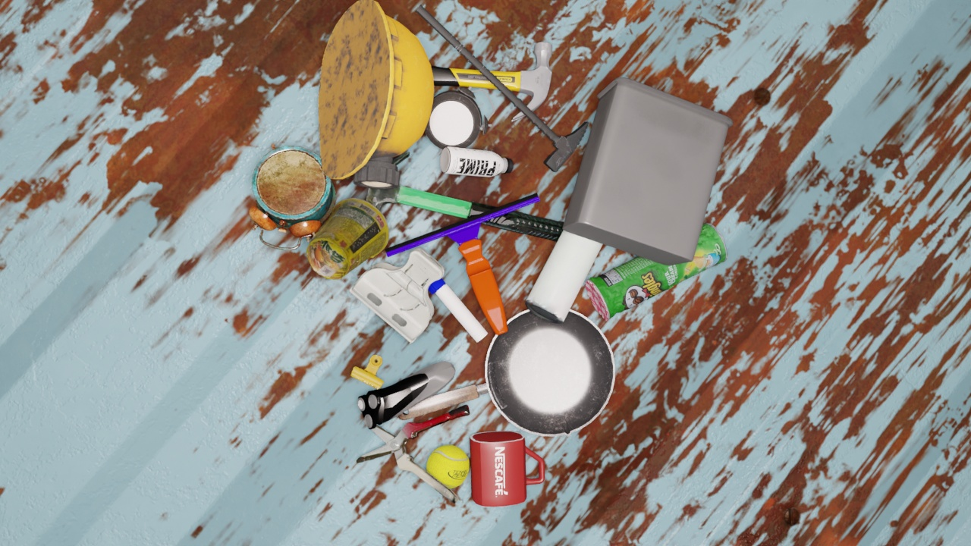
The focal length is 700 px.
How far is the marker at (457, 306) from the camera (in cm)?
110.2
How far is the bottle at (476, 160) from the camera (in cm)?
108.9
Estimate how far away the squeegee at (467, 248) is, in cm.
108.0
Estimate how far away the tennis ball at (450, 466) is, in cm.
108.1
